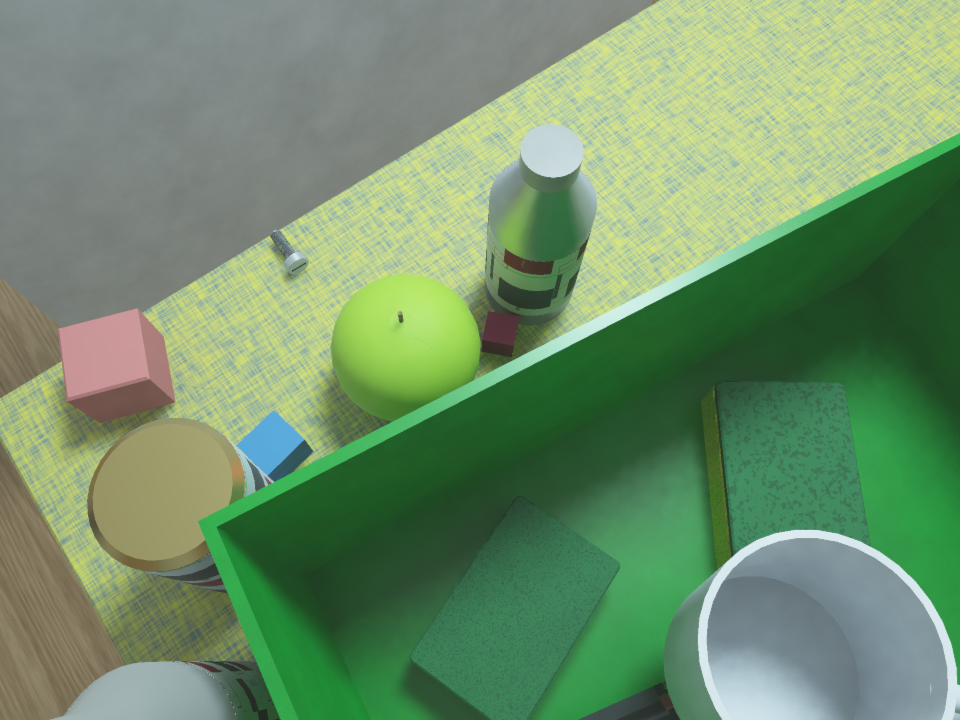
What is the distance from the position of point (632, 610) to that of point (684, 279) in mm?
205

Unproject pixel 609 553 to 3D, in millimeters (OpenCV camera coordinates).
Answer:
(73, 109, 441)

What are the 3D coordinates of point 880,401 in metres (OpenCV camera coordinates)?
(0.244, 0.025, 0.477)

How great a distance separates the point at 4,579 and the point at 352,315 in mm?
1081

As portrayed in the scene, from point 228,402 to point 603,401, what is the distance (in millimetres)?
223

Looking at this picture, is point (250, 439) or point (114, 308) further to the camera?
point (114, 308)

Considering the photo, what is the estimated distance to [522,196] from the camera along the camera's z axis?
15.23 inches

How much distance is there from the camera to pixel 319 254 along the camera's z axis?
0.508 meters

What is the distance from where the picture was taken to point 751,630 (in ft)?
1.180

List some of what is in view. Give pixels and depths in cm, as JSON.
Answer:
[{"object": "sponge", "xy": [780, 462], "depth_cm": 42.8}, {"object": "can", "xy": [168, 497], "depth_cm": 32.9}]

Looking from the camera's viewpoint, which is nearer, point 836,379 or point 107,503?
point 107,503

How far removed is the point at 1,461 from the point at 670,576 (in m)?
1.203

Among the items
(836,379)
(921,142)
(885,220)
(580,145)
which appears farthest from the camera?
(921,142)

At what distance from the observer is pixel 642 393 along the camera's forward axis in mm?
476

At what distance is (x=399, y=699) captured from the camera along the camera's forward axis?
412 mm

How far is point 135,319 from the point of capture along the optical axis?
1.447ft

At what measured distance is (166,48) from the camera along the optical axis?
691 millimetres

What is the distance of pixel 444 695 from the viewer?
1.356 feet
